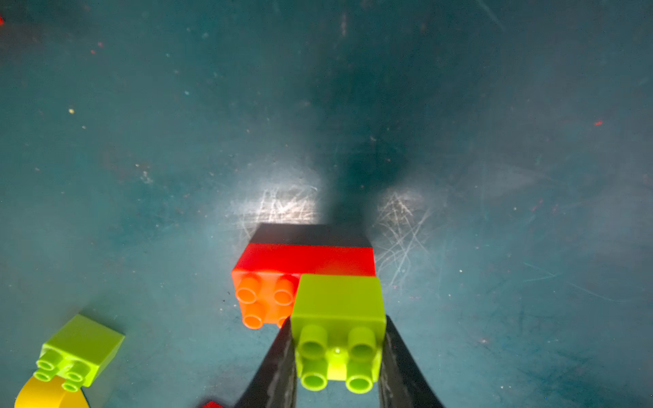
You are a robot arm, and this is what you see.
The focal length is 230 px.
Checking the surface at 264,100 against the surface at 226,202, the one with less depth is the surface at 264,100.
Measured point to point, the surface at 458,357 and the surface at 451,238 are 9.0 cm apart.
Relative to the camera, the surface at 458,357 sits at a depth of 14.9 cm.
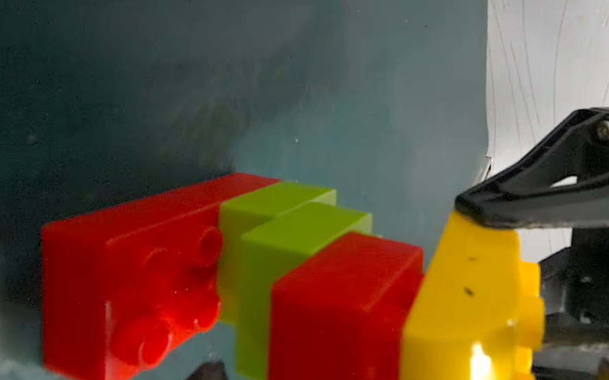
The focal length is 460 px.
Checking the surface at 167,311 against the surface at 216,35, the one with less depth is the surface at 167,311.
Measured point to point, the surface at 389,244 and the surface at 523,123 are 57.1 cm apart.
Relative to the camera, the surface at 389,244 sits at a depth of 10.6 cm.
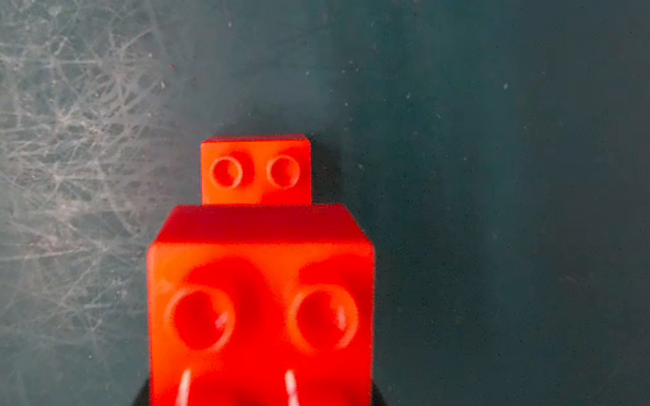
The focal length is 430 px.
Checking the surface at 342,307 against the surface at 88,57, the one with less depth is the surface at 342,307.
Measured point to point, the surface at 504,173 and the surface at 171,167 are 11.2 cm apart.
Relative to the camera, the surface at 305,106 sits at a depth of 14.5 cm.
